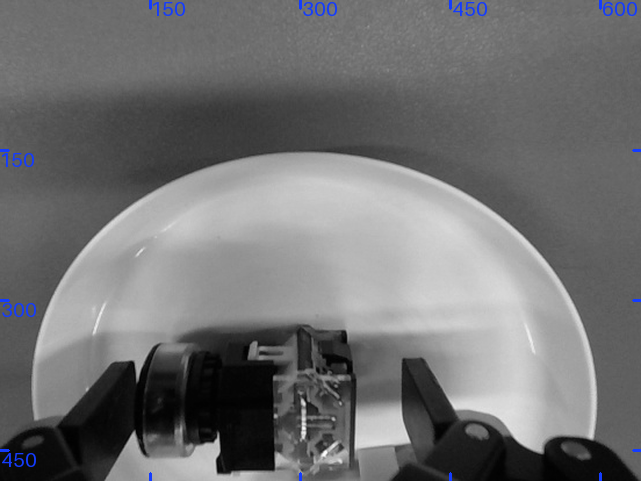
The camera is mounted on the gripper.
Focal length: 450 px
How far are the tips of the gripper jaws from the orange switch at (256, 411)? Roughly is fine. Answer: 3 centimetres
